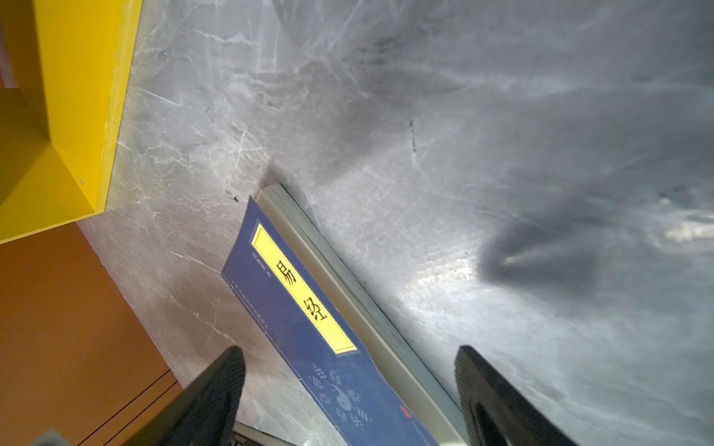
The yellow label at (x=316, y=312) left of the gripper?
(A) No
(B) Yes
B
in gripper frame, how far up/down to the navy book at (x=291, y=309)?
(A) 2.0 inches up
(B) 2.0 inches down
B
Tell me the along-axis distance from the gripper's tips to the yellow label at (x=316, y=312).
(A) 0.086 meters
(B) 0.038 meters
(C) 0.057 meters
C
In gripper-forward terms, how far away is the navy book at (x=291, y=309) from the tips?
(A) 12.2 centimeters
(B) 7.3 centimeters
B
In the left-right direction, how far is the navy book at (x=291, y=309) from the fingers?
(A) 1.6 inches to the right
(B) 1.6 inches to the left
B
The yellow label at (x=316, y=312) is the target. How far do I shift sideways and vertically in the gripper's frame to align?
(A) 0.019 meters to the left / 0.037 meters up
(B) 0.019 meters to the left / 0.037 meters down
B
